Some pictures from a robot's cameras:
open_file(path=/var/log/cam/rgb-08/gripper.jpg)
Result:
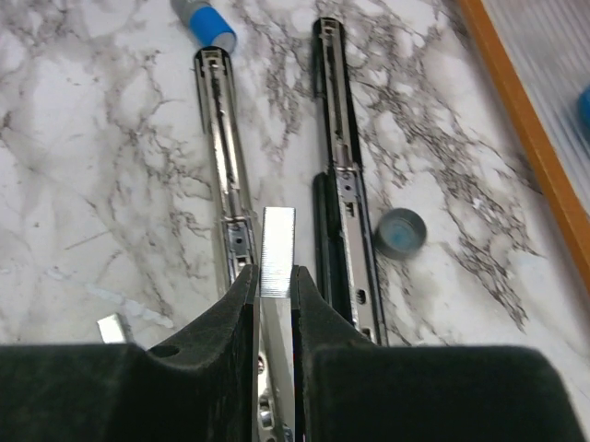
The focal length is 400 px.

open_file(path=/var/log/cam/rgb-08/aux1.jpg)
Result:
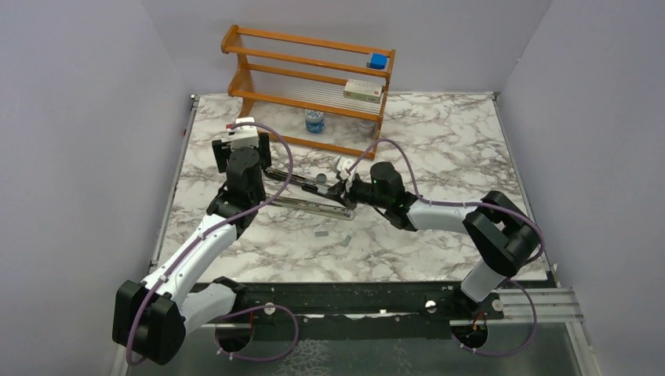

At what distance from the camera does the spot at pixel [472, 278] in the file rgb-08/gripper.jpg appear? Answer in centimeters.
~26.6 cm
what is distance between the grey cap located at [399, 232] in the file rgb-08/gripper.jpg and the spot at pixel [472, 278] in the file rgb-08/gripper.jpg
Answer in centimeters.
~5.8 cm
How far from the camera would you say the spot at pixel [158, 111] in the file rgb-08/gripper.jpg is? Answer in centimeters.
~30.1 cm
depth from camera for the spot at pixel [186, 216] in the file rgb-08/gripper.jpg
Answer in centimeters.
~26.8 cm
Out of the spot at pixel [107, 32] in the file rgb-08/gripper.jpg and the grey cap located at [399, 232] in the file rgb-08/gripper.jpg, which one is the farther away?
the spot at pixel [107, 32] in the file rgb-08/gripper.jpg
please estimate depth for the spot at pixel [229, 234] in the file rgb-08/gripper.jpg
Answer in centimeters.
~23.7 cm
